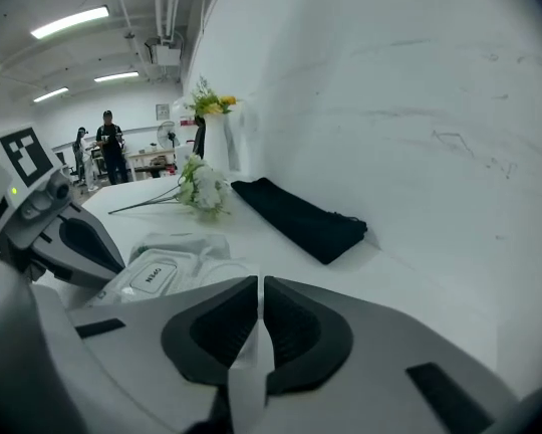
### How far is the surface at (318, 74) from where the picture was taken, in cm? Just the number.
22.7

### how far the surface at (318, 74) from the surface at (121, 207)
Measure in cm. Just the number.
57.5

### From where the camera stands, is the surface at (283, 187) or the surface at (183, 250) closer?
surface at (183, 250)

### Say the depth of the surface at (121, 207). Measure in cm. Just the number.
31.0

